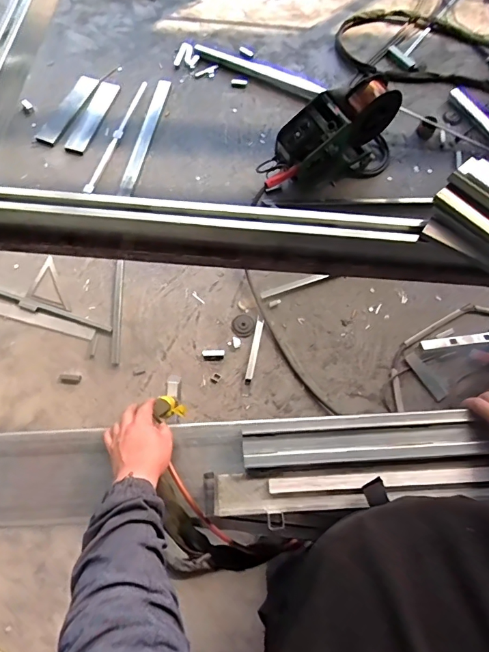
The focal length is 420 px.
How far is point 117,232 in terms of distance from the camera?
1011 mm

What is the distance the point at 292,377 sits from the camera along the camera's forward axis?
5.160 feet

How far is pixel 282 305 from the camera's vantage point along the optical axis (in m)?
1.677

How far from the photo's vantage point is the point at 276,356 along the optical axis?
1604mm

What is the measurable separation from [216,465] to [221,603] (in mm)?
965

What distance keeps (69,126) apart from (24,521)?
1.955 metres

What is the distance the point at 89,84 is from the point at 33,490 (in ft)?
6.912

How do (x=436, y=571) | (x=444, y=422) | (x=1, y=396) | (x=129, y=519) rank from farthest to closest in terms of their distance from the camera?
(x=1, y=396)
(x=444, y=422)
(x=129, y=519)
(x=436, y=571)

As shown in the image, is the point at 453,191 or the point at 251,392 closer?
the point at 453,191

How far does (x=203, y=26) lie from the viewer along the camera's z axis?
2.391 m

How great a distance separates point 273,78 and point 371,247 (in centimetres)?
171.8

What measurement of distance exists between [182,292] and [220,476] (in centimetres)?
115.0

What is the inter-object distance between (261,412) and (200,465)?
2.888 feet

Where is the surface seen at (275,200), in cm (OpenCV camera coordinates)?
(14.2, -57.1, 190.7)

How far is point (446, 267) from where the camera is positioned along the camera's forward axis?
94.0 centimetres

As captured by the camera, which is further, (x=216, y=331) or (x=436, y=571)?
(x=216, y=331)

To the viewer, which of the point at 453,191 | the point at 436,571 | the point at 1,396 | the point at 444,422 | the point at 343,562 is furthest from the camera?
the point at 1,396

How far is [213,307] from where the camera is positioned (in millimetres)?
1708

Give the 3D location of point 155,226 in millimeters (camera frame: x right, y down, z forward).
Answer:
(-212, -237, 996)

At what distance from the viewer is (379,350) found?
1.622m

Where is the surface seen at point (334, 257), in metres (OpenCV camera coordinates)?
(0.208, -0.159, 0.969)

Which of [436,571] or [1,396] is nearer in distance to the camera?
[436,571]

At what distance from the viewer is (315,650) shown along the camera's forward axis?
0.875ft
